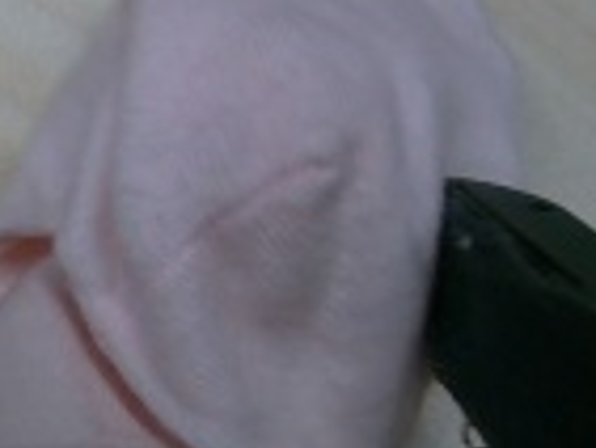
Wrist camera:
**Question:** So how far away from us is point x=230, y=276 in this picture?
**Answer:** 4 in.

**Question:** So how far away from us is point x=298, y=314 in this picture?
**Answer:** 4 in.

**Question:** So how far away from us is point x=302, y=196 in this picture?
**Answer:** 4 in.

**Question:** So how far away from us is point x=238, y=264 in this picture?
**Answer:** 4 in.

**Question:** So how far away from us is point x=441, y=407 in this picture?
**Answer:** 5 in.

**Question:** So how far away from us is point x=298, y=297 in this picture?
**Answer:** 4 in.

